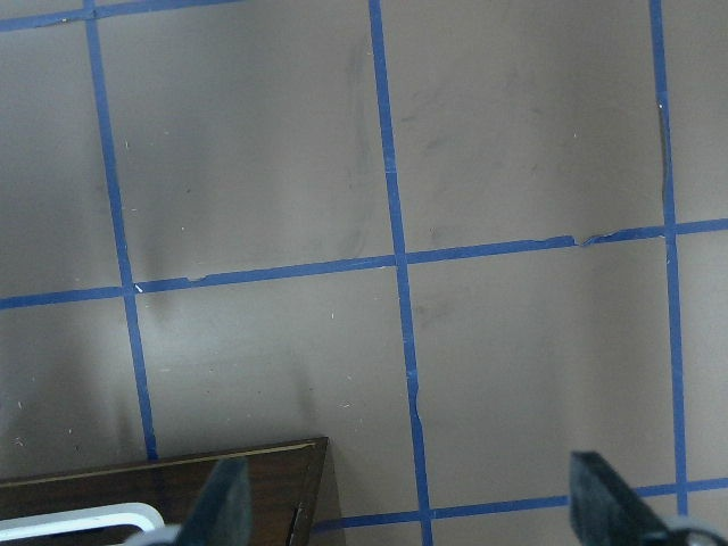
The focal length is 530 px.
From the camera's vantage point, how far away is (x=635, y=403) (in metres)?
0.479

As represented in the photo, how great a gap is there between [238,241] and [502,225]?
23.2cm

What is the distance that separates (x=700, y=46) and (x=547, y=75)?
13.2cm

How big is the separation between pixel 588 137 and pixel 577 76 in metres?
0.052

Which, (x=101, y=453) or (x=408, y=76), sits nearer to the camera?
(x=408, y=76)

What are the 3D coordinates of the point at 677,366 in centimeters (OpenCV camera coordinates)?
(28.2, 8.3, 47.6)

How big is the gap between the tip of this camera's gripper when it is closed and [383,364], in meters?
0.316

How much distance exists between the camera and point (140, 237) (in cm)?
46.5

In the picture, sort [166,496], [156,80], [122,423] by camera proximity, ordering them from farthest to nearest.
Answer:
[122,423] → [156,80] → [166,496]

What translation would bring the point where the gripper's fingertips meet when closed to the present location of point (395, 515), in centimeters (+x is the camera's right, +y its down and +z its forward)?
(1.5, 16.6, 32.9)

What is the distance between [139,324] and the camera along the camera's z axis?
1.550 ft

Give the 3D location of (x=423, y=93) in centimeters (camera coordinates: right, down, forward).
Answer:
(5.0, -15.5, 45.3)

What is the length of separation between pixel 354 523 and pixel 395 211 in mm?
291

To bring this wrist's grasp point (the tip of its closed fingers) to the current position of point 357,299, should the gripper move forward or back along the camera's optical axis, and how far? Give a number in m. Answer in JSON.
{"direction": "forward", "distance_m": 0.309}

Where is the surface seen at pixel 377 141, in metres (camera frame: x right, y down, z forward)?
(0.010, -0.115, 0.456)

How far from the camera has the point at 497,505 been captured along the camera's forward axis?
19.23 inches

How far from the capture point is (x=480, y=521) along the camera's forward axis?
1.607 feet

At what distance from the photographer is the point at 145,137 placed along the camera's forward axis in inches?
17.97

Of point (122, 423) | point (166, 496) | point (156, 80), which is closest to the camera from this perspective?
point (166, 496)

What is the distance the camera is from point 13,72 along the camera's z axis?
451 mm

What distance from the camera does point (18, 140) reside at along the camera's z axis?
45.7 cm

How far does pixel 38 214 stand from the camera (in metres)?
0.463

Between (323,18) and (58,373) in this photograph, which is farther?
(58,373)

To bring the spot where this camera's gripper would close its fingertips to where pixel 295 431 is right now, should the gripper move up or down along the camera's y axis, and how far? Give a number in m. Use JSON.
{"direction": "down", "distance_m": 0.085}

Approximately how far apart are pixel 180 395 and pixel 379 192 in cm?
25.6

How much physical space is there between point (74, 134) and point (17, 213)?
0.283ft

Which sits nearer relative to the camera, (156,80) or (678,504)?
(156,80)
